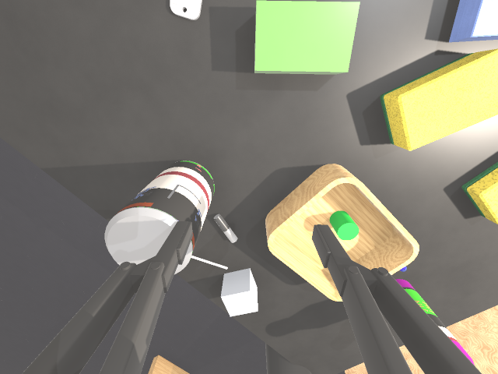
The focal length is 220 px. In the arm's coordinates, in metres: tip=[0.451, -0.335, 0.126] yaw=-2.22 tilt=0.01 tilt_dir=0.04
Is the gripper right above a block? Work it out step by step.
Block: pixel (304, 37)
Where the gripper would land: (251, 170)
Offset right in the picture ≈ 0.039 m
Offset up in the picture ≈ 0.132 m
Picture right, in the arm's axes = (cos(yaw), sin(yaw)) = (cos(-2.22), sin(-2.22)) = (-0.605, -0.797)
Picture up, in the arm's axes = (-sin(yaw), cos(yaw)) = (0.797, -0.605)
Move = offset right × picture right + offset up × picture up = 0.039 × (-0.605, -0.797) + 0.132 × (0.797, -0.605) = (0.082, -0.111) m
New position = tip + move = (0.451, -0.335) + (0.082, -0.111) = (0.533, -0.446) m
Length of the move = √(0.082² + (-0.111)²) = 0.138 m
Lined up (within 0.02 m)? 0.138 ≥ 0.02, so no
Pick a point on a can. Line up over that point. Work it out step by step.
Can: pixel (161, 213)
Where the gripper would land: (251, 170)
Offset right in the picture ≈ -0.065 m
Offset up in the picture ≈ 0.008 m (measured in the arm's xy plane; from this camera angle, the point appears below the landing spot)
Picture right, in the arm's axes = (cos(yaw), sin(yaw)) = (cos(-2.22), sin(-2.22)) = (-0.605, -0.797)
Picture up, in the arm's axes = (-sin(yaw), cos(yaw)) = (0.797, -0.605)
Move = offset right × picture right + offset up × picture up = -0.065 × (-0.605, -0.797) + 0.008 × (0.797, -0.605) = (0.046, 0.047) m
New position = tip + move = (0.451, -0.335) + (0.046, 0.047) = (0.497, -0.288) m
Length of the move = √(0.046² + 0.047²) = 0.066 m
Lined up before moving (within 0.02 m)? 0.066 ≥ 0.02, so no
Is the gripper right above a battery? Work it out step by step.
Battery: pixel (225, 228)
Where the gripper would land: (251, 170)
Offset right in the picture ≈ -0.033 m
Offset up in the picture ≈ -0.078 m
Picture right, in the arm's axes = (cos(yaw), sin(yaw)) = (cos(-2.22), sin(-2.22)) = (-0.605, -0.797)
Picture up, in the arm's axes = (-sin(yaw), cos(yaw)) = (0.797, -0.605)
Move = offset right × picture right + offset up × picture up = -0.033 × (-0.605, -0.797) + (-0.078) × (0.797, -0.605) = (-0.042, 0.073) m
New position = tip + move = (0.451, -0.335) + (-0.042, 0.073) = (0.409, -0.262) m
Length of the move = √((-0.042)² + 0.073²) = 0.084 m
Lined up (within 0.02 m)? 0.084 ≥ 0.02, so no
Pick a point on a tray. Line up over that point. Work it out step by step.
Tray: pixel (346, 198)
Where the gripper would land: (251, 170)
Offset right in the picture ≈ 0.121 m
Offset up in the picture ≈ -0.032 m
Picture right, in the arm's axes = (cos(yaw), sin(yaw)) = (cos(-2.22), sin(-2.22)) = (-0.605, -0.797)
Picture up, in the arm's axes = (-sin(yaw), cos(yaw)) = (0.797, -0.605)
Move = offset right × picture right + offset up × picture up = 0.121 × (-0.605, -0.797) + (-0.032) × (0.797, -0.605) = (-0.099, -0.077) m
New position = tip + move = (0.451, -0.335) + (-0.099, -0.077) = (0.352, -0.412) m
Length of the move = √((-0.099)² + (-0.077)²) = 0.125 m
Lined up before moving (within 0.02 m)? 0.125 ≥ 0.02, so no
